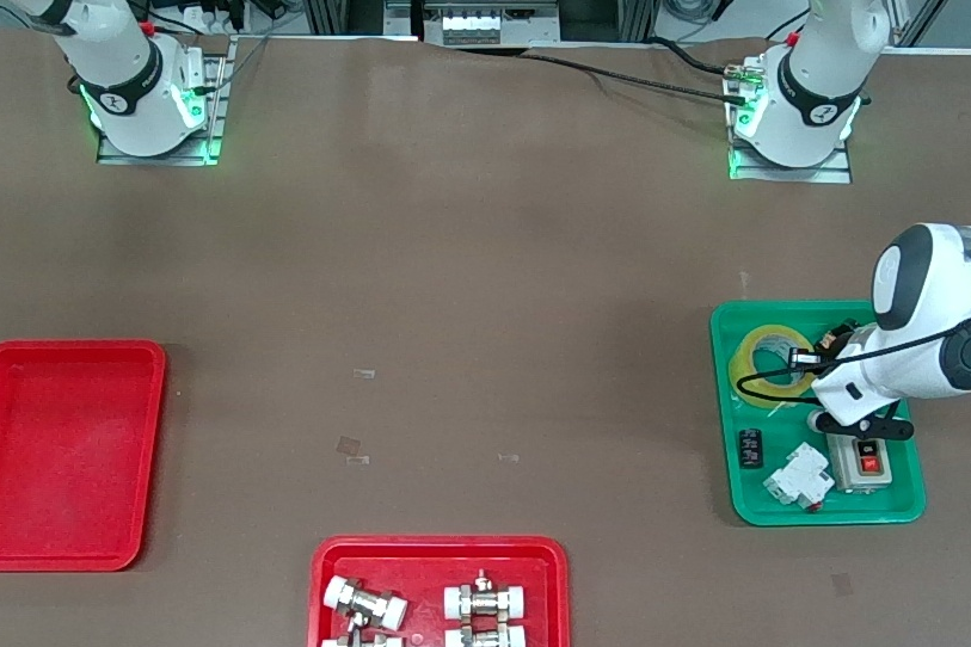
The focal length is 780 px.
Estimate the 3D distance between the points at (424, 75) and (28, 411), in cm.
82.3
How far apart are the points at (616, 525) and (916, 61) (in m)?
0.986
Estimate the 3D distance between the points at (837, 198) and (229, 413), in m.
1.000
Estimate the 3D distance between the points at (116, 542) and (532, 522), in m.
0.568
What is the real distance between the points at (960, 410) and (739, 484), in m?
0.361
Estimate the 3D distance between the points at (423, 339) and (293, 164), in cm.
38.1
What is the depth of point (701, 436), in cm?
111.7
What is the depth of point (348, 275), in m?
1.201
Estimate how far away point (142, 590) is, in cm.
104.3
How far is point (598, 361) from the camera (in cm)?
114.8
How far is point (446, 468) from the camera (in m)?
1.101
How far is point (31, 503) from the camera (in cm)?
108.0
